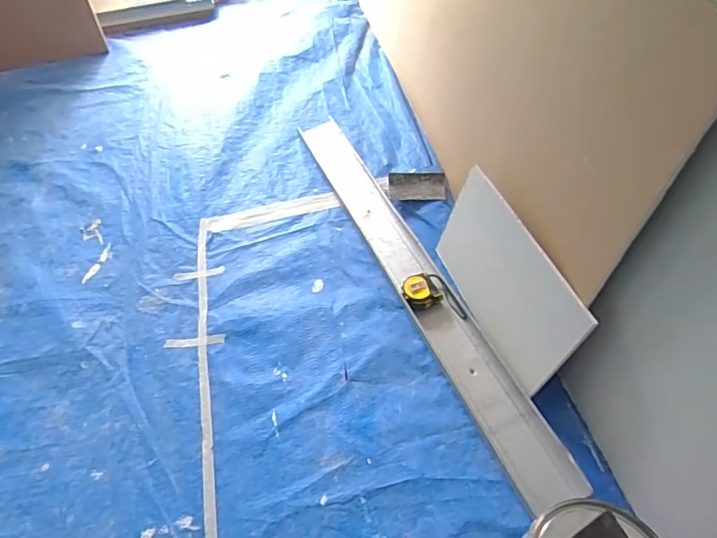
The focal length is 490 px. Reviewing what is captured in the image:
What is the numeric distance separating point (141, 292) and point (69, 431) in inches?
12.25

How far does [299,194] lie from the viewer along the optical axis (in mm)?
1240

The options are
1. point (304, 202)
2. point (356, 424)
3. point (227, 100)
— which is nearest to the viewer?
point (356, 424)

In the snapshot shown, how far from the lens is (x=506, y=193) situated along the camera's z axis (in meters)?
1.006

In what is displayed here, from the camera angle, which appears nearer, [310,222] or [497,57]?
[497,57]

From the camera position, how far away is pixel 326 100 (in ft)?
4.918

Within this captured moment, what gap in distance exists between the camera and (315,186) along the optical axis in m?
1.259

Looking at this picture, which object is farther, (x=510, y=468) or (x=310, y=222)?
(x=310, y=222)

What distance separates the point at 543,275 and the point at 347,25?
1370 millimetres

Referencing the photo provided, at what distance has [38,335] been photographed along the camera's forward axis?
1.004m

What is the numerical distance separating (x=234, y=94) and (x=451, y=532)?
1.353 metres

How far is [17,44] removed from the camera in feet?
5.722

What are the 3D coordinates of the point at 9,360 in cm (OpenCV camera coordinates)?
(-69.6, 18.2, 97.2)

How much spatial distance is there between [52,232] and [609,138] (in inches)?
48.10

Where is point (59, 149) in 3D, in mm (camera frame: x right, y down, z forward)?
(-872, -348, 1434)

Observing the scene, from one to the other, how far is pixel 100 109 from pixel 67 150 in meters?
0.207

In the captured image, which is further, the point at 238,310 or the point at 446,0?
the point at 446,0

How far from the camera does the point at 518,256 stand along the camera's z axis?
0.845 metres

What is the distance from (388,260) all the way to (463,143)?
334 millimetres

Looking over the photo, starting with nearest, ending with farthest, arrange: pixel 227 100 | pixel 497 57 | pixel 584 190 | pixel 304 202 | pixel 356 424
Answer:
1. pixel 584 190
2. pixel 356 424
3. pixel 497 57
4. pixel 304 202
5. pixel 227 100

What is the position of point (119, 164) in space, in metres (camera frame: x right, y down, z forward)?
(-0.665, -0.289, 1.370)

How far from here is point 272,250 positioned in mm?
1123

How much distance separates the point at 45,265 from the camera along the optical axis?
3.730 feet
